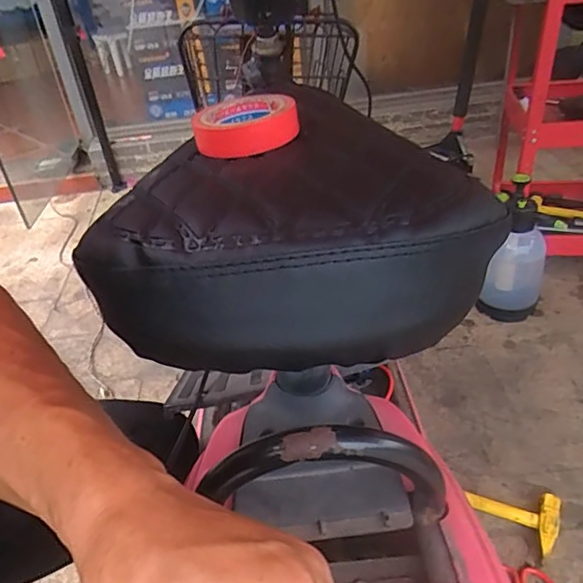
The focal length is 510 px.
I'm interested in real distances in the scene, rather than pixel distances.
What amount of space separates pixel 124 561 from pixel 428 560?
198mm

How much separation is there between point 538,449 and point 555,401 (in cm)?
13.6

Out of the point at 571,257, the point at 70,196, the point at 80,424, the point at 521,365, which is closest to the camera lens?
the point at 80,424

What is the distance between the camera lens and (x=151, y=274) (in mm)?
208

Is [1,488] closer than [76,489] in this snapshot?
No

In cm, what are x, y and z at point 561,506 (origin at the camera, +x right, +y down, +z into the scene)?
(45.0, 35.7, 85.7)

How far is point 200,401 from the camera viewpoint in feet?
1.566

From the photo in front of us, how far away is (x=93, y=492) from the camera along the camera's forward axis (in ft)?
0.630

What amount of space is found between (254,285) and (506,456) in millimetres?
920

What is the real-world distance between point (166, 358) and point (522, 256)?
3.792 ft

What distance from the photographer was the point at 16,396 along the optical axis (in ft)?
0.726

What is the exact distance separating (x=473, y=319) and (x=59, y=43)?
1513 mm

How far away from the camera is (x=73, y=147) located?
212.3cm

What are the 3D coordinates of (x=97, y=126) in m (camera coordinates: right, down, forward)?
(-0.696, -0.593, 1.847)

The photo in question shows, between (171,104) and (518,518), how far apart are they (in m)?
1.761

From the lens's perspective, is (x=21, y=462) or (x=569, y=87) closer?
(x=21, y=462)

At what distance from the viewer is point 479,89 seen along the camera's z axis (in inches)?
98.36

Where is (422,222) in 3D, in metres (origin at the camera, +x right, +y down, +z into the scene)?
(0.053, -0.028, 0.210)

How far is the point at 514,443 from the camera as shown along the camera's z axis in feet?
3.242

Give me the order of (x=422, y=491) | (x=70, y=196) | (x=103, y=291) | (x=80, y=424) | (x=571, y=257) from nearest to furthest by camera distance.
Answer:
1. (x=80, y=424)
2. (x=103, y=291)
3. (x=422, y=491)
4. (x=571, y=257)
5. (x=70, y=196)

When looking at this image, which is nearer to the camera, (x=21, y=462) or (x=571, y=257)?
(x=21, y=462)

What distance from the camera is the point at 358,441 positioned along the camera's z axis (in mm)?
272

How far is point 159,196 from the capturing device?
243 millimetres
